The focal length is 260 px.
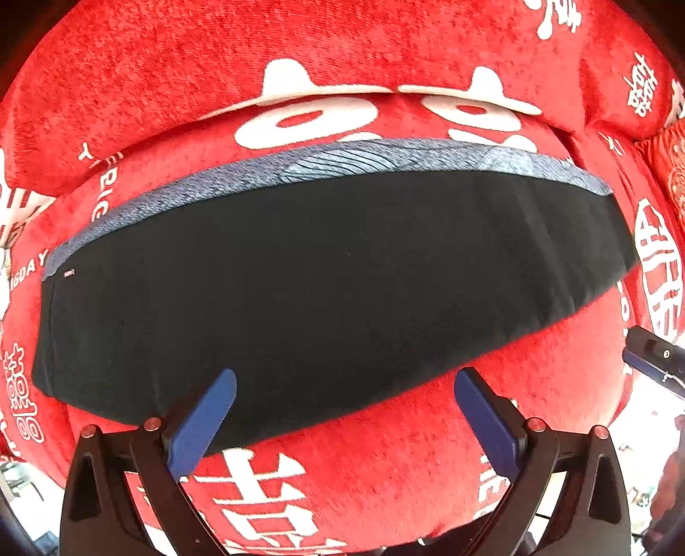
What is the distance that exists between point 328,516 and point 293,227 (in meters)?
0.233

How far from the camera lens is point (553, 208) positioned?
19.3 centimetres

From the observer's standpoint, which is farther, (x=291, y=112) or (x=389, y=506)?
(x=291, y=112)

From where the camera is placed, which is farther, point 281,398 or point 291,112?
point 291,112

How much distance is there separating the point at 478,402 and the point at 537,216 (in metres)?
0.190

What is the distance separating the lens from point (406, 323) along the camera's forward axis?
16.6cm

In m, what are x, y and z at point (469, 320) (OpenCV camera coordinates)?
(0.084, 0.020, 0.166)

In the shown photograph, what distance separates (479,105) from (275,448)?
395 millimetres

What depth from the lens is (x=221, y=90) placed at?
0.161 metres

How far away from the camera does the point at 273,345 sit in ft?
0.533

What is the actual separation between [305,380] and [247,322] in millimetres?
53

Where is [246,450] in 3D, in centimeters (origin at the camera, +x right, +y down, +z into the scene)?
(-7.3, 11.7, 16.1)

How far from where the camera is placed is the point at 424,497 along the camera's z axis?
0.541 feet

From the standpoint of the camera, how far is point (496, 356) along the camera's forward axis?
17.3 cm

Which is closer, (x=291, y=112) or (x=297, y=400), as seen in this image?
(x=297, y=400)

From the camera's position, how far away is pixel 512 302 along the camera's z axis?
167 millimetres

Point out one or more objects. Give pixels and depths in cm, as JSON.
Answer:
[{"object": "grey patterned waistband", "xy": [343, 161], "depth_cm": 18.4}, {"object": "pants", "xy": [326, 274], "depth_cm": 17.1}]

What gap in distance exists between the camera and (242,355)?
16.1 centimetres
